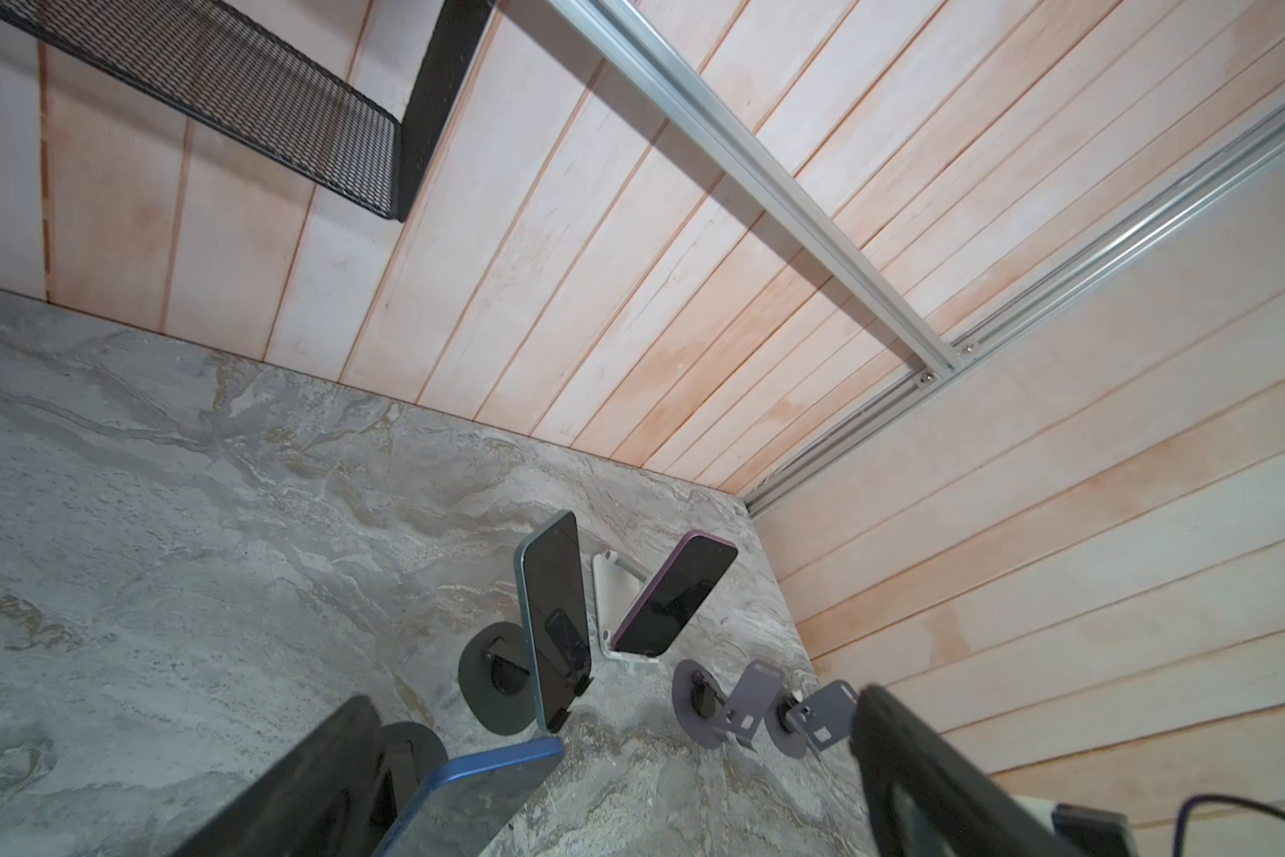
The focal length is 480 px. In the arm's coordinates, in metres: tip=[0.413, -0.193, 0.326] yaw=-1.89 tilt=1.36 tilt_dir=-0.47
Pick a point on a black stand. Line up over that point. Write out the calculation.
Black stand: pixel (493, 665)
Where the gripper would land: below the image
Gap right in the image ≈ 0.100 m
Gap up in the image ≈ 0.156 m
Image right, in the arm's axes = (cos(yaw), sin(yaw)) = (cos(-1.89), sin(-1.89)) = (-0.314, -0.949)
Image up, in the arm's axes = (-sin(yaw), cos(yaw)) = (0.949, -0.314)
Move = gap right × image right + gap up × image up = 0.100 × (-0.314, -0.949) + 0.156 × (0.949, -0.314) = (0.117, -0.144) m
Goal = tip + move = (0.413, -0.193) + (0.117, -0.144) = (0.530, -0.337) m
Distance to move = √(0.117² + (-0.144)²) = 0.186 m
Lined up before moving (within 0.02 m)? 0.186 ≥ 0.02, so no
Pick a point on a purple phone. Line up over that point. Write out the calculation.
Purple phone: pixel (669, 600)
Where the gripper would land: below the image
Gap right in the image ≈ 0.237 m
Gap up in the image ≈ 0.225 m
Image right, in the arm's axes = (cos(yaw), sin(yaw)) = (cos(-1.89), sin(-1.89)) = (-0.314, -0.949)
Image up, in the arm's axes = (-sin(yaw), cos(yaw)) = (0.949, -0.314)
Move = gap right × image right + gap up × image up = 0.237 × (-0.314, -0.949) + 0.225 × (0.949, -0.314) = (0.139, -0.296) m
Goal = tip + move = (0.413, -0.193) + (0.139, -0.296) = (0.552, -0.489) m
Distance to move = √(0.139² + (-0.296)²) = 0.327 m
Lined up before moving (within 0.02 m)? 0.327 ≥ 0.02, so no
